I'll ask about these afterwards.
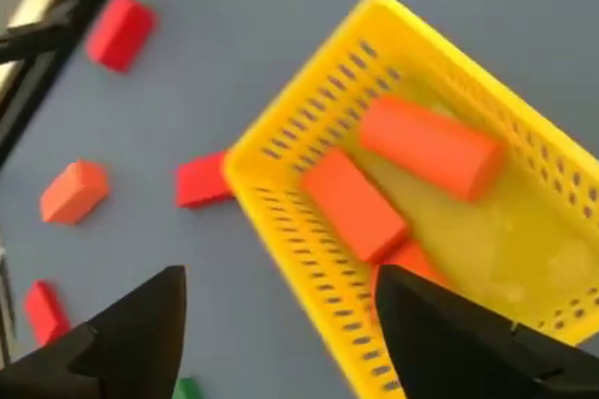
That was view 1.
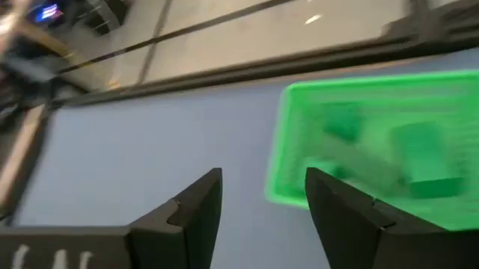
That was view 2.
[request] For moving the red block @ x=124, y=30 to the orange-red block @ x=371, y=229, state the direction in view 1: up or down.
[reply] Down
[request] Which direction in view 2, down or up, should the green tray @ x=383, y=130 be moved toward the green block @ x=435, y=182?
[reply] Down
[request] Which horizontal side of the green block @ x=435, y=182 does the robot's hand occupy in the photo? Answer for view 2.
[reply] Left
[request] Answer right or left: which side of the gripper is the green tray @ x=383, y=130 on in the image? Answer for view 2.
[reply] Right
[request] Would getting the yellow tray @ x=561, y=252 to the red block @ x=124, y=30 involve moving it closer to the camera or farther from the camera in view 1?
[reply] Farther
